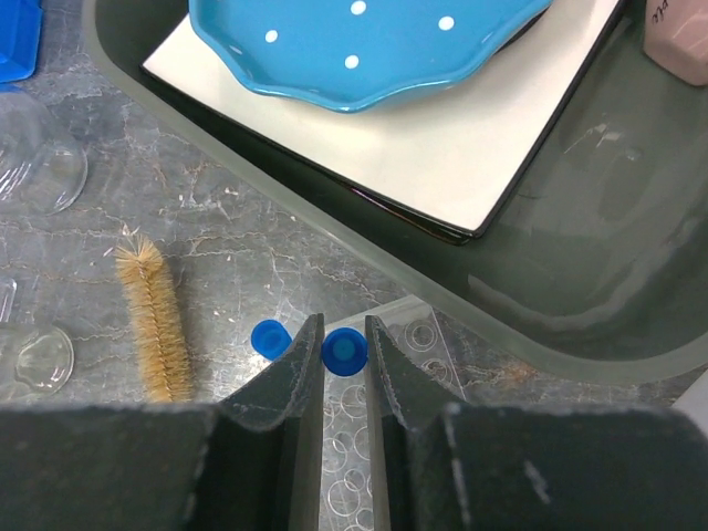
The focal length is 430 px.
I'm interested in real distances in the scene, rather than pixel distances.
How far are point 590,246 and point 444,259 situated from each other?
73 millimetres

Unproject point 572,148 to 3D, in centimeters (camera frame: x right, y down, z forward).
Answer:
(11.7, -6.3, 22.8)

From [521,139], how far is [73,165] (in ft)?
0.87

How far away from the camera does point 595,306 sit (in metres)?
0.21

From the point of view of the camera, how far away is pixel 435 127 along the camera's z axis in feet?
0.70

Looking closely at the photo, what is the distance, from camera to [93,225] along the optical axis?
280 mm

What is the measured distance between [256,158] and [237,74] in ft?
0.17

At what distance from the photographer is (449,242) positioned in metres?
0.21

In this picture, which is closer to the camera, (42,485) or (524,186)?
(42,485)

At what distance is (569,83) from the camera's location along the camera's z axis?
204mm

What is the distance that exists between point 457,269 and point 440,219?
0.04 metres

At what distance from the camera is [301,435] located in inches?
2.41

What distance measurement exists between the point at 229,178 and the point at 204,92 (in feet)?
0.17

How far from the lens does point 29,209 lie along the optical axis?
0.957 ft

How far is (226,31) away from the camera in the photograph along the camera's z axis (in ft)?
0.74

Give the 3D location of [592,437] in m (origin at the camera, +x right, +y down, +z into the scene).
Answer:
(0.018, 0.013, 0.033)

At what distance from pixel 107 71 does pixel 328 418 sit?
21.3cm

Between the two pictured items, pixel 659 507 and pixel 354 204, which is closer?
pixel 659 507

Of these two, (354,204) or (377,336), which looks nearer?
(377,336)

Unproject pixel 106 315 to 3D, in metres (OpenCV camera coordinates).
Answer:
(-0.152, 0.031, 0.266)

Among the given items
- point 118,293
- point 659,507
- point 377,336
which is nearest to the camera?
point 659,507

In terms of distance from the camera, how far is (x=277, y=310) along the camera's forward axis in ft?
0.81

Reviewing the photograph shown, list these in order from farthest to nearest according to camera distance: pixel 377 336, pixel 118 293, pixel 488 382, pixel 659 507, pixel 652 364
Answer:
1. pixel 118 293
2. pixel 488 382
3. pixel 652 364
4. pixel 377 336
5. pixel 659 507
